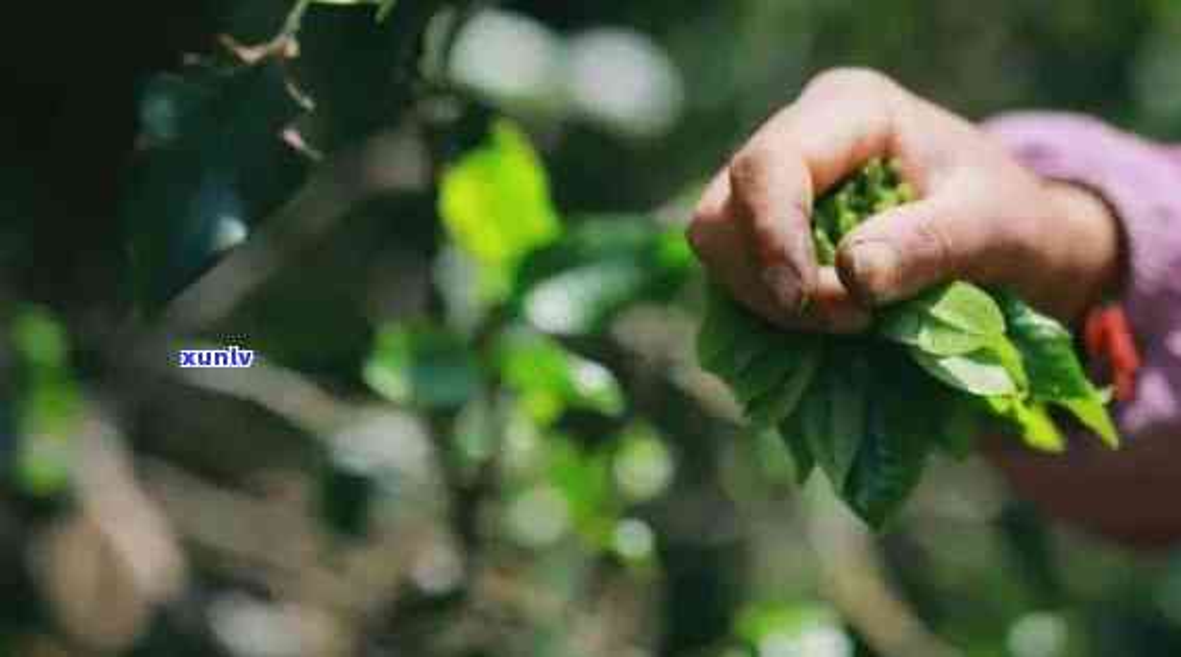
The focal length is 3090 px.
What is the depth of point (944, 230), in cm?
90.3
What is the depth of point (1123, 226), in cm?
109.7
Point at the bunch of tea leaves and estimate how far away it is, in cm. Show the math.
Position in the image: (898, 370)
Edges: (697, 349), (1106, 399)
Size in pixels = sqrt((1106 - 697)^2 + (399 - 349)^2) = 412 px
True size: about 12.0 cm
Depth = focal length * true size / size in pixels = 3090 * 12.0 / 412 = 90.0 cm
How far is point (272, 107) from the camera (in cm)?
100.7
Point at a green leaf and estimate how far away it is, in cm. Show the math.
Position in the image: (499, 205)
Edges: (497, 122), (499, 297)
Size in pixels = sqrt((499 - 497)^2 + (297 - 122)^2) = 175 px
True size: about 7.0 cm
Depth = focal length * true size / size in pixels = 3090 * 7.0 / 175 = 123.6 cm
